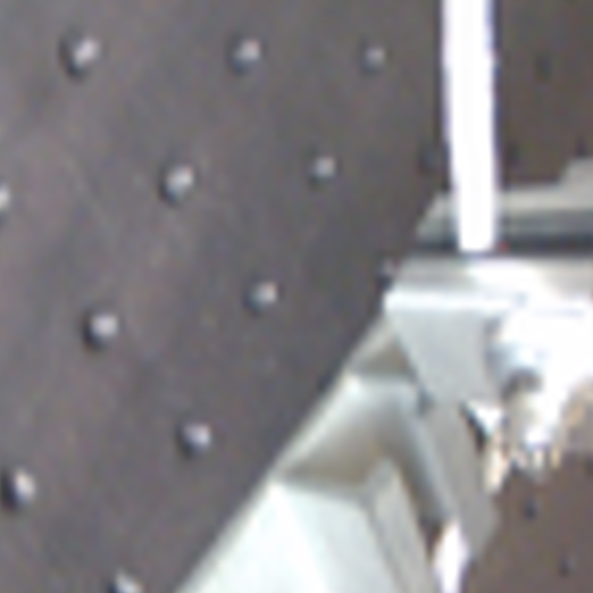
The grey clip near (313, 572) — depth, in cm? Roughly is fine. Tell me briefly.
I'd say 17 cm.
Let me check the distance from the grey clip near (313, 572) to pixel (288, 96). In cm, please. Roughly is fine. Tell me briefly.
Close to 7 cm.
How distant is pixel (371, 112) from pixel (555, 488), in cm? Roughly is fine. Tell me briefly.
I'd say 10 cm.
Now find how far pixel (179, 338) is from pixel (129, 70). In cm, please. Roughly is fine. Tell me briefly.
approx 4 cm
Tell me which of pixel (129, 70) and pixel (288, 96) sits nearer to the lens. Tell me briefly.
That's pixel (129, 70).
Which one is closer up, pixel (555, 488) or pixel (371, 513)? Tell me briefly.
Pixel (371, 513), it seems.
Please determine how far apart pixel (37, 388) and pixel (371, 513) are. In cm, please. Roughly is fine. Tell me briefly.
The distance is about 6 cm.
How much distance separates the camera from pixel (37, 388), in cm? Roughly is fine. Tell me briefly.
About 14 cm.
